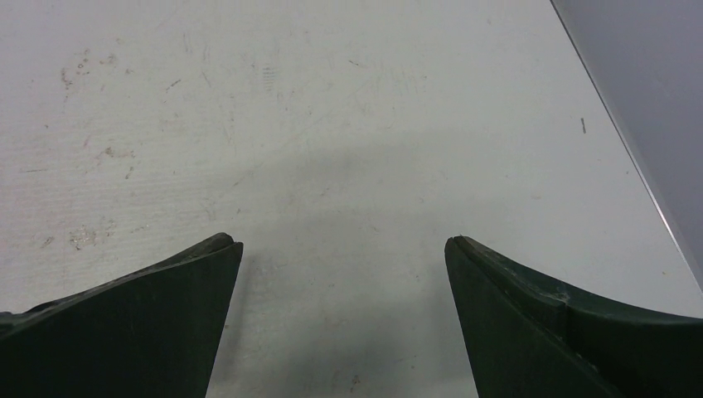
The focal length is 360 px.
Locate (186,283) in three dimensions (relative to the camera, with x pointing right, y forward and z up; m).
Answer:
(-0.047, 0.103, -0.024)

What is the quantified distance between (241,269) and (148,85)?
11.6cm

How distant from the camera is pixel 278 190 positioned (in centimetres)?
18.9

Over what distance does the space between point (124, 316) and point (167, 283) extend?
18mm

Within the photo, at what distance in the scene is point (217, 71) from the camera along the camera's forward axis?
20.8cm

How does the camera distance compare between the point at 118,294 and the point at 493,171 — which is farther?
the point at 493,171

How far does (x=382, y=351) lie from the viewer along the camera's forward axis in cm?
16.9

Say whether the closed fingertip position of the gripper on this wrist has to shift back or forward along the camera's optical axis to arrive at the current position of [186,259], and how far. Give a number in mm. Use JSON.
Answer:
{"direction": "back", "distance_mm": 40}

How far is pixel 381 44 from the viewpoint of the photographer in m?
0.241

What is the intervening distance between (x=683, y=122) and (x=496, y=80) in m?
0.144

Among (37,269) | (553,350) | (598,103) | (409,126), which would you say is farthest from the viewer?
(598,103)

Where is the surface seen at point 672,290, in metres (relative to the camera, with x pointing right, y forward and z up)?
(0.195, 0.214, -0.056)

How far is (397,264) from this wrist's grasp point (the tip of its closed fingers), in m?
0.049

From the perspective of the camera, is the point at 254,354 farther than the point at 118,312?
Yes

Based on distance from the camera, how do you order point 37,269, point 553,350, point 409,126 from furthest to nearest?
point 409,126, point 37,269, point 553,350

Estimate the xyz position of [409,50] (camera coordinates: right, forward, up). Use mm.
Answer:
(41, 244, 101)

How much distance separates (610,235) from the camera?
8.66 inches

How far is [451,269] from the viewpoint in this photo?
0.145m

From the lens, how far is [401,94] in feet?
0.750

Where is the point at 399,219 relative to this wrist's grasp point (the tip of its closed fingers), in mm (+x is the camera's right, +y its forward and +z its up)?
(31, 47, 7)

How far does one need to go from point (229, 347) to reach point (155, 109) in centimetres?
12.9

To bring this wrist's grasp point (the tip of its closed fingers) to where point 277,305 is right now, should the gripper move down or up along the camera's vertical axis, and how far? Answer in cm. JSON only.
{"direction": "down", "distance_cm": 3.2}

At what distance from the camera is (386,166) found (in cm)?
20.7

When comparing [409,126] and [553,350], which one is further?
[409,126]

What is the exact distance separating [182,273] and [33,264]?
105mm

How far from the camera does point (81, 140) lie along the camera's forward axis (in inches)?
7.01
